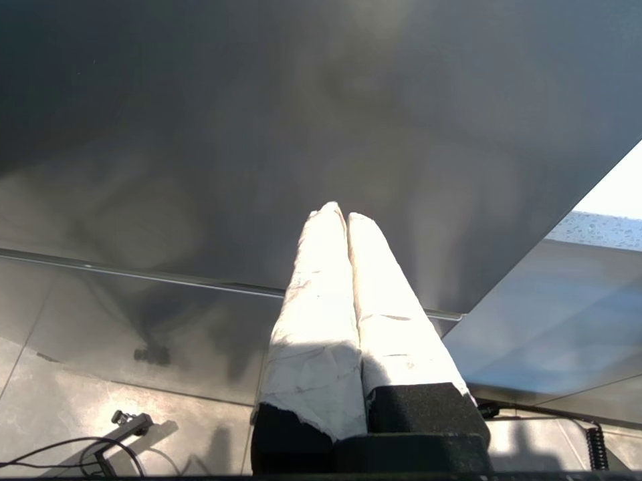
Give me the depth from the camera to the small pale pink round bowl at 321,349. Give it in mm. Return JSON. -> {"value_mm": null}
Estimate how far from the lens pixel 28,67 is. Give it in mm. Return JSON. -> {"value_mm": 211}
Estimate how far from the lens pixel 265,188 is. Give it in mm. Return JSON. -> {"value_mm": 268}
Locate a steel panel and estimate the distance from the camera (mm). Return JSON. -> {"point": [207, 133], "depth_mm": 234}
